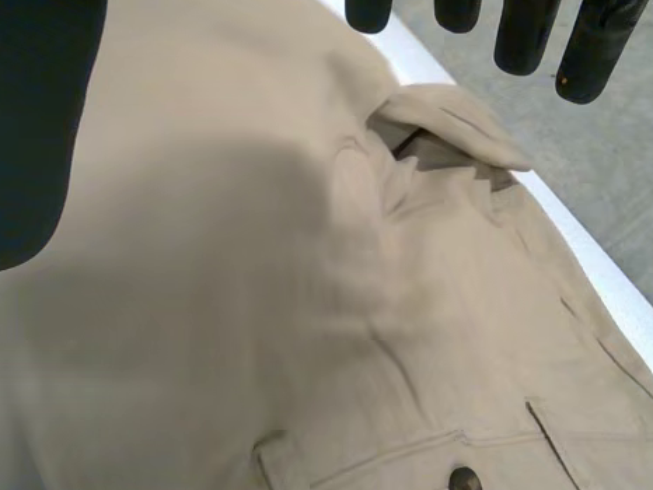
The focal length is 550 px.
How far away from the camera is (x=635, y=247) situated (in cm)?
61.7

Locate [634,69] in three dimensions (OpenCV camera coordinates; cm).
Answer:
(36.1, -20.6, 62.1)

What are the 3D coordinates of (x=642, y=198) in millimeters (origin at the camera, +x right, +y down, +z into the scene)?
(362, -54, 612)

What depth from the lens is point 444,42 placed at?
0.82 meters

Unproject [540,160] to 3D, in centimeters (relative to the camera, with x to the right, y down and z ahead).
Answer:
(27.8, -11.0, 70.3)

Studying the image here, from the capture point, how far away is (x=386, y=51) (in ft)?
2.26

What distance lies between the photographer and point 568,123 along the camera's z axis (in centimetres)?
67.7

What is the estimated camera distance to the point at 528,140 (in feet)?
2.34

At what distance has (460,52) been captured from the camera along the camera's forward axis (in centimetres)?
79.8

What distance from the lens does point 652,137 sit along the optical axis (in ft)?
1.99

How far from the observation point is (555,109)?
2.261ft

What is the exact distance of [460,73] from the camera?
79.6 centimetres
